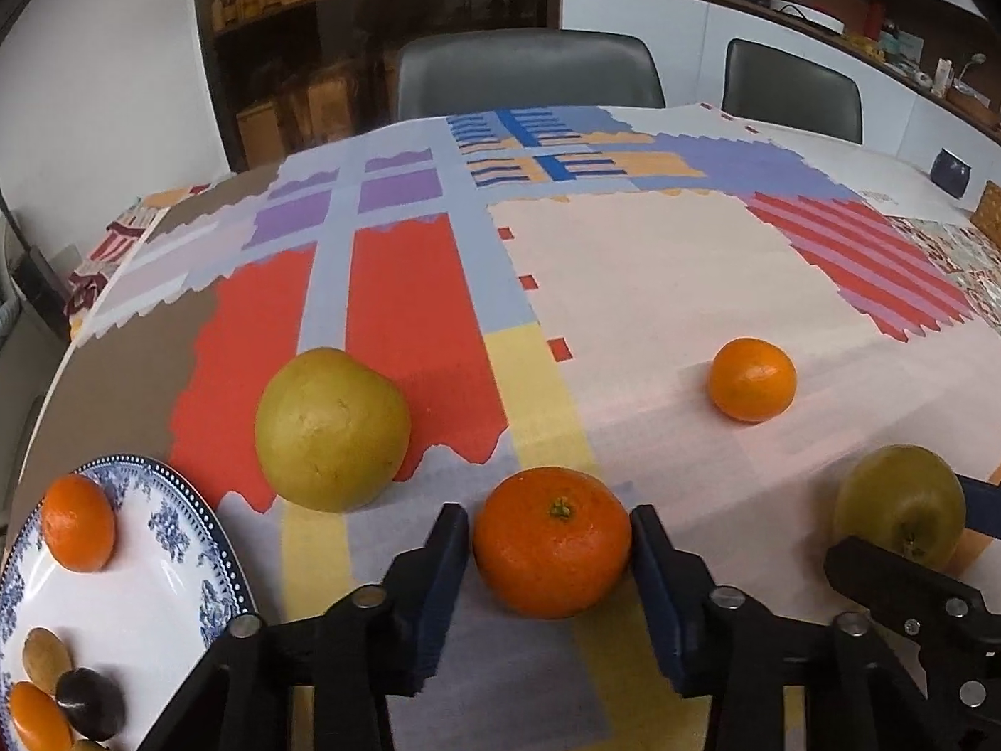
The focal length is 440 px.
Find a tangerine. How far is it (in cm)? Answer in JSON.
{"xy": [552, 540], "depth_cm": 9.6}
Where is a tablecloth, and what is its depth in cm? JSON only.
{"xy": [660, 291], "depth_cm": 20.5}
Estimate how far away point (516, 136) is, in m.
0.359
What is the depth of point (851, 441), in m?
0.152
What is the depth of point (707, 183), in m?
0.302
